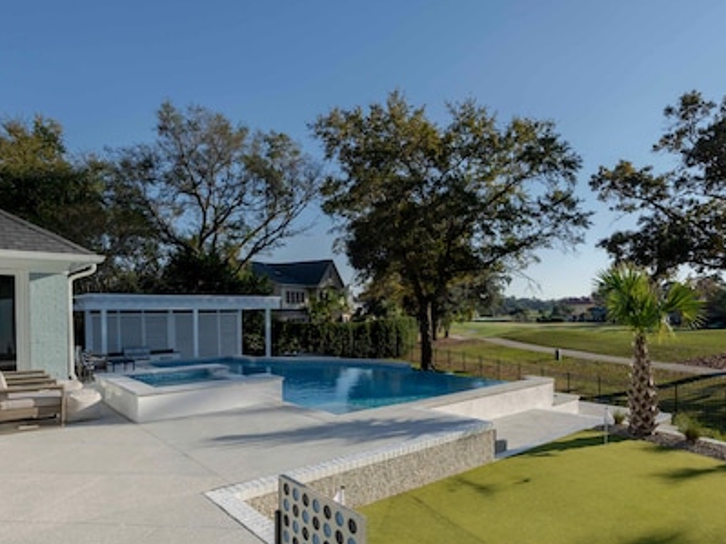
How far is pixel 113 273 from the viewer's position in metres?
28.7

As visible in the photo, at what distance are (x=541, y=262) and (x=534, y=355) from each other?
609 cm

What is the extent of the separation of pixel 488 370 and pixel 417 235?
6.25 meters

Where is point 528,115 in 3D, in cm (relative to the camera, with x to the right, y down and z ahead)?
(674, -625, 2103)

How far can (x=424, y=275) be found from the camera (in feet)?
72.3

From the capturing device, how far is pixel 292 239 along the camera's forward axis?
33.7m

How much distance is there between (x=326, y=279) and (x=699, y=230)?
28.2 metres

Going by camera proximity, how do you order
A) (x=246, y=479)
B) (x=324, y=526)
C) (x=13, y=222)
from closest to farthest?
(x=324, y=526) → (x=246, y=479) → (x=13, y=222)

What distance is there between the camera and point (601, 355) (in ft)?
84.2

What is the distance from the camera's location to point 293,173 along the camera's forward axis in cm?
3269

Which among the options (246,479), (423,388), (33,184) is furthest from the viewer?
(33,184)

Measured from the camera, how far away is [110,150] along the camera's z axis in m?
29.4

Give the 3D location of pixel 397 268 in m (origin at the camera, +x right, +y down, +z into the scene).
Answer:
(1.51, -0.09, 21.72)

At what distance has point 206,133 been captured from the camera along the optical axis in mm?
30634

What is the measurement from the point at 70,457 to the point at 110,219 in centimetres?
2318

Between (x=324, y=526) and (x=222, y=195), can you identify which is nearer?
(x=324, y=526)

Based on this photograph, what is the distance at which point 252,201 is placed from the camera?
1269 inches

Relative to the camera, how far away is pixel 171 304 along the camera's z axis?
831 inches

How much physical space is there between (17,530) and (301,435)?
148 inches

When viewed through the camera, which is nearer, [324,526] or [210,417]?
[324,526]

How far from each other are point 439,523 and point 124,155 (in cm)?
2908

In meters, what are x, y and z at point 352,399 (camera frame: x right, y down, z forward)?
(-0.29, 3.75, 14.74)
